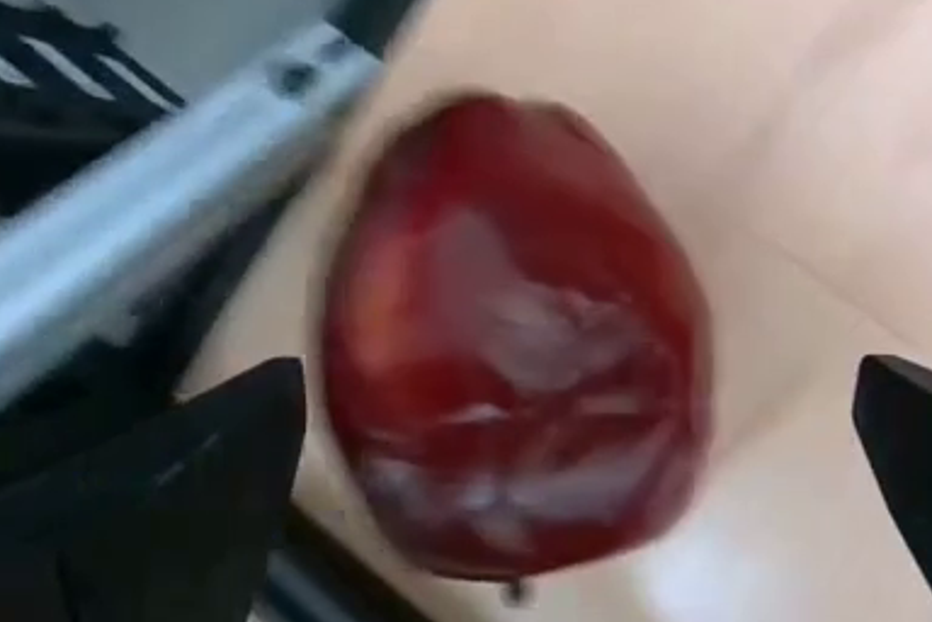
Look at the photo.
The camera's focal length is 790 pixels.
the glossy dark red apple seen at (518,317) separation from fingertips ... 16 millimetres
